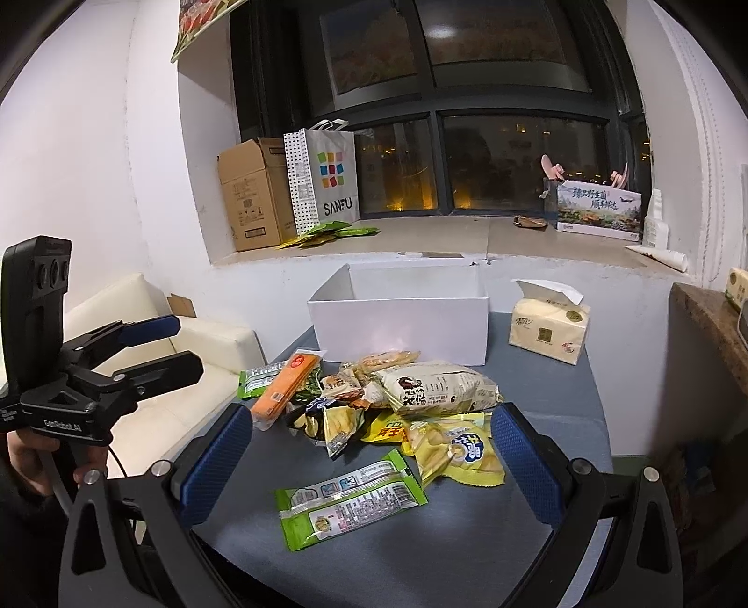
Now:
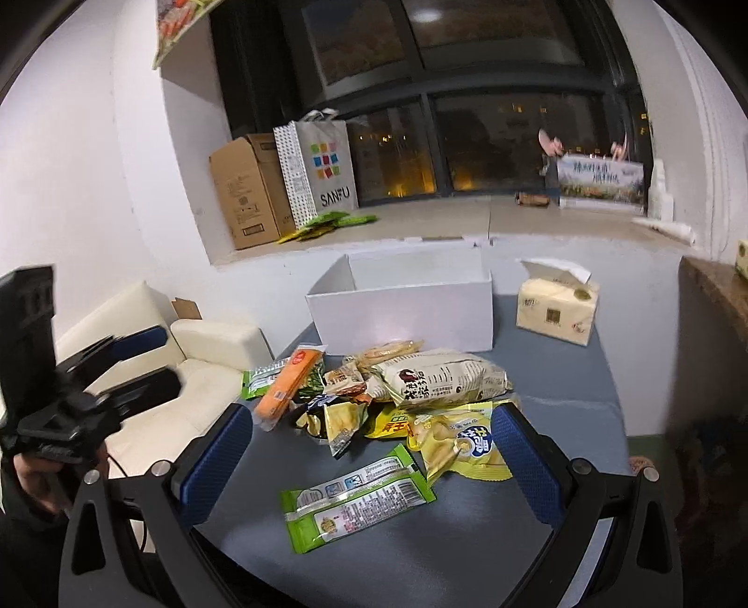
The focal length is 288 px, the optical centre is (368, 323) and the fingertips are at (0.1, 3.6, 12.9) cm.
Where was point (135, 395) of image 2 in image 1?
[154, 377]
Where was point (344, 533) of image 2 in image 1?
[338, 532]
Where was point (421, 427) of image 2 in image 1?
[417, 433]
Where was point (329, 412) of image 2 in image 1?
[328, 415]
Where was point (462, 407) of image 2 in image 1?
[455, 416]
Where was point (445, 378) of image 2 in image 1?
[441, 387]
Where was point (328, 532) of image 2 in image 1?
[322, 530]
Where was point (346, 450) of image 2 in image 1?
[342, 452]
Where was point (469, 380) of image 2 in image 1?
[463, 390]
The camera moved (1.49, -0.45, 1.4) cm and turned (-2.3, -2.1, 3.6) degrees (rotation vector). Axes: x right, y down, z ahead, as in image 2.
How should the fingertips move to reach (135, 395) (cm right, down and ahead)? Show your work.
Same point in image 1: (154, 377)
Lens distortion: too large to triangulate
Depth by eye ≈ 10.9 cm
Right of the camera ≈ -12.0 cm
Down from the camera ≈ 3.7 cm
From the fingertips = (right, down, depth) - fingertips = (-12.0, 3.7, 10.9) - (0.1, 3.6, 12.9) = (-12.1, 0.1, -2.0) cm
Between the fingers? no
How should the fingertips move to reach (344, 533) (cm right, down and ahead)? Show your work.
Same point in image 1: (338, 532)
Lens distortion: too large to triangulate
Depth by eye ≈ 22.2 cm
Right of the camera ≈ -2.3 cm
Down from the camera ≈ 20.1 cm
From the fingertips = (right, down, depth) - fingertips = (-2.3, 20.1, 22.2) - (0.1, 3.6, 12.9) = (-2.4, 16.5, 9.3) cm
Between the fingers? no
